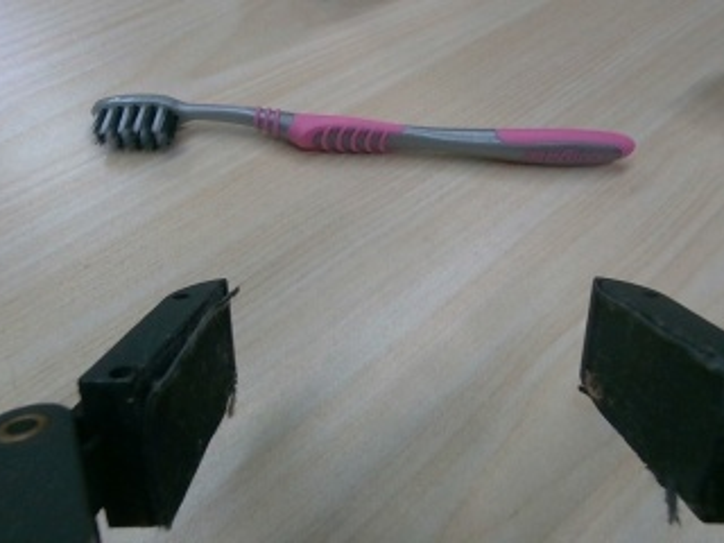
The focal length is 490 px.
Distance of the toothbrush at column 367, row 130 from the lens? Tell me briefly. 164 millimeters.
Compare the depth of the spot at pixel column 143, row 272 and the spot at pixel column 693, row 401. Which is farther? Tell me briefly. The spot at pixel column 143, row 272 is more distant.
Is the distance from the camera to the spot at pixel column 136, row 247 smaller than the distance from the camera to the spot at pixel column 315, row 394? No.
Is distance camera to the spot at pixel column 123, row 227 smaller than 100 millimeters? No.
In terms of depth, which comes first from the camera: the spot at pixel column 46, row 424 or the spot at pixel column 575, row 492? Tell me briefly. I'd say the spot at pixel column 46, row 424.
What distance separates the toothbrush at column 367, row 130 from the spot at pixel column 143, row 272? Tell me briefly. Looks like 83 millimeters.
